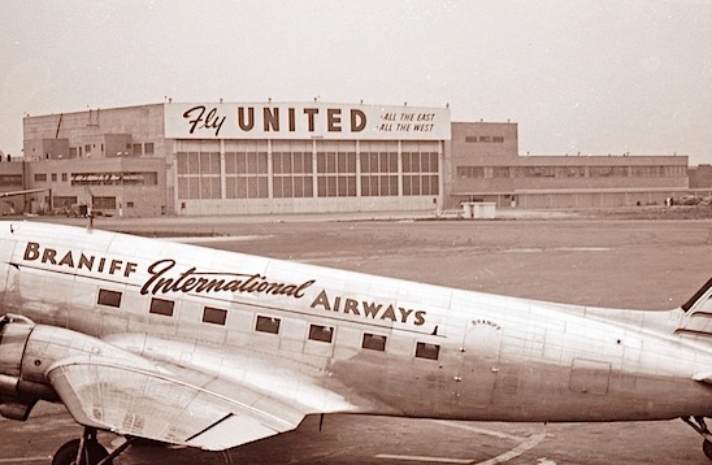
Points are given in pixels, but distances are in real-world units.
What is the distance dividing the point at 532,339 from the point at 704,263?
139 ft

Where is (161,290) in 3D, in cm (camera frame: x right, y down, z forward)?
(-362, 109, 2001)

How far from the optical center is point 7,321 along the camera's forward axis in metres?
18.7

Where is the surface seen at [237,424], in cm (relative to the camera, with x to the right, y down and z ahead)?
(-186, 301, 1670)

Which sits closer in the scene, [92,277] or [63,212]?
[92,277]

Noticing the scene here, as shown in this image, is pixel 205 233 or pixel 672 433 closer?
pixel 672 433

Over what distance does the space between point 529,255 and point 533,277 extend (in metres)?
12.4

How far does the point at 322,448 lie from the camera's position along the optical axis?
2187 cm

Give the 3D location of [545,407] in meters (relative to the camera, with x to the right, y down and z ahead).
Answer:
(3.32, 3.07, 18.57)

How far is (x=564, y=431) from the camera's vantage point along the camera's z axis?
76.3 feet

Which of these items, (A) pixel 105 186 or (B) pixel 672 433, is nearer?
(B) pixel 672 433

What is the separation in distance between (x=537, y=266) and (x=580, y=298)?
13327 millimetres

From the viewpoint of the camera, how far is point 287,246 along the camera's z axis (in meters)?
59.5

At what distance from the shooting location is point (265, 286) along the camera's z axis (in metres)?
20.0

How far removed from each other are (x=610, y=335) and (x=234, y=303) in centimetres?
688

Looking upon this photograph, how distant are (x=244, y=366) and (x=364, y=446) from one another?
3.93 meters

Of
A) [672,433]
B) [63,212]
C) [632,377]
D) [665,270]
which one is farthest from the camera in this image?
[63,212]

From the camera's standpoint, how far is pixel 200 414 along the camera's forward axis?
54.7ft

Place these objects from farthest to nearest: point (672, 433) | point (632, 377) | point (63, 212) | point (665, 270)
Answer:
point (63, 212)
point (665, 270)
point (672, 433)
point (632, 377)

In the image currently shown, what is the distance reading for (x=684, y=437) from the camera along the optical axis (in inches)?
880

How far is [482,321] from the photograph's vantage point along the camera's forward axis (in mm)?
19028

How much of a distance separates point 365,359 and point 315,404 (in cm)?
130

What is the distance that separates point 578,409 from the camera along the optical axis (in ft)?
60.8
